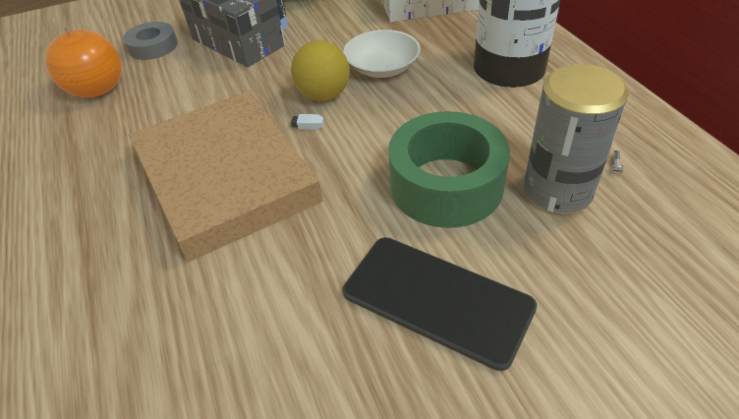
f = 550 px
1. What's farther from the viewpoint: the phone at (x=442, y=302) or the bowl at (x=381, y=52)?
A: the phone
B: the bowl
B
2. Give me the depth of the can at (x=573, y=136).
A: 44 cm
B: 30 cm
A
3. What distance separates point (x=498, y=25) from the camera?
A: 60 cm
B: 164 cm
C: 99 cm
A
4. is point (x=679, y=250) further away than 24 cm from cam
A: No
B: Yes
B
5. is the camera less than 80 cm away from point (x=323, y=239)
A: No
B: Yes
B
6. Could you estimate how far point (x=558, y=182) is from the camera?
A: 48 cm
B: 405 cm
C: 97 cm
D: 198 cm
A
7. Which is farther from the spot the photo was taken from, point (x=226, y=281) or point (x=523, y=159)?
A: point (x=523, y=159)
B: point (x=226, y=281)
A
